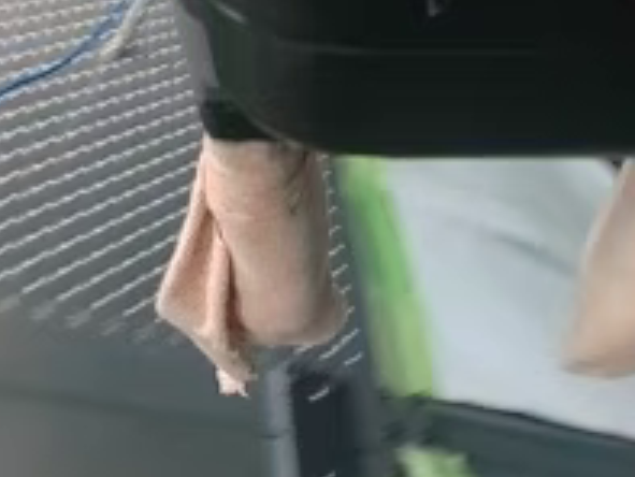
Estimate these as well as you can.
[INFO] the surface at <443, 391> depth from viewpoint: 72 cm
[INFO] depth at the surface at <533, 214>: 97 cm
[INFO] depth of the surface at <98, 359>: 58 cm
